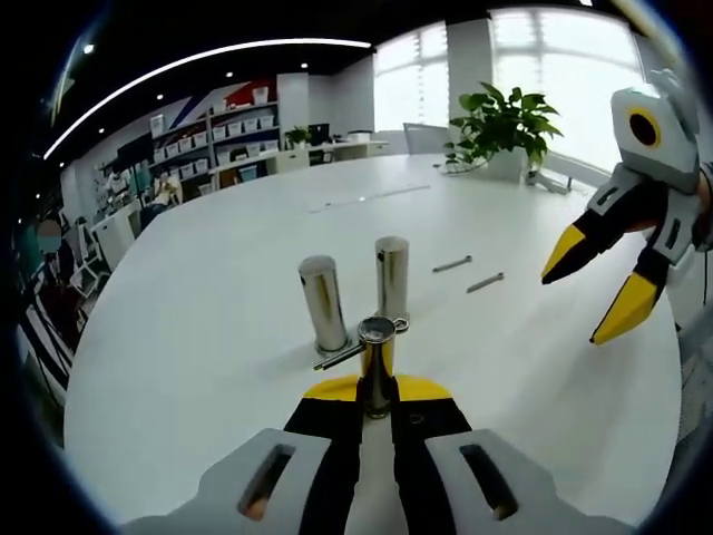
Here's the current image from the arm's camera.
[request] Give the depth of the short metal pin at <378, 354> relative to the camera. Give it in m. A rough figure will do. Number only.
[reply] 0.08
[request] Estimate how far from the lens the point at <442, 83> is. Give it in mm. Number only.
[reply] 2305
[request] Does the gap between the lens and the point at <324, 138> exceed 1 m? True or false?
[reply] True.
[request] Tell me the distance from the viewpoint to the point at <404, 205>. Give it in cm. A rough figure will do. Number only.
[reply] 40
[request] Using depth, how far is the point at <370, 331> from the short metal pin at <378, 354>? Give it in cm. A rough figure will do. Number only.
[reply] 1
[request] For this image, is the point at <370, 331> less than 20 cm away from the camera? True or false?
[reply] True.
